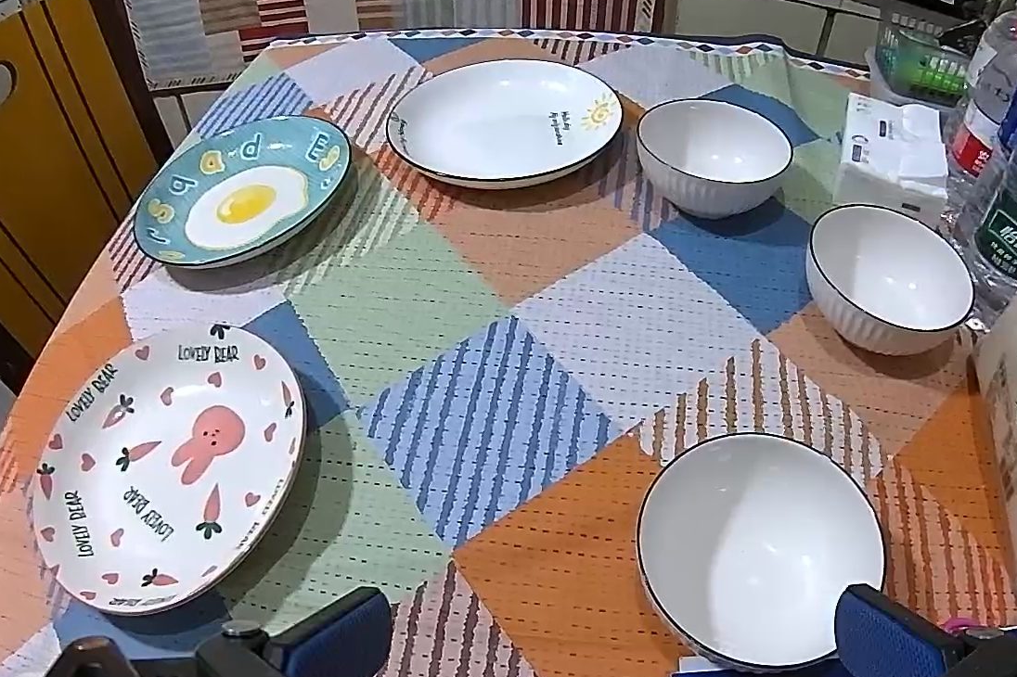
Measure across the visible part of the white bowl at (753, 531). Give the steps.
Actual size ≈ 11.5 cm
Edges: (688, 643), (824, 456)
Apparent size = √((824 − 688)² + (643 − 456)²) = 231 px
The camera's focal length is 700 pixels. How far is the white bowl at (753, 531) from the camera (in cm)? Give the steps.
Distance from the camera = focal length × actual size ÷ apparent size = 700 × 11.5 ÷ 231 = 34.8 cm
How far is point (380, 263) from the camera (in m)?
0.479
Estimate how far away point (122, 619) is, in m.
0.320
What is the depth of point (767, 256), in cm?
50.3
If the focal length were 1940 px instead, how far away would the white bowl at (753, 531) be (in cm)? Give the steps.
Distance from the camera = focal length × actual size ÷ apparent size = 1940 × 11.5 ÷ 231 = 96.6 cm
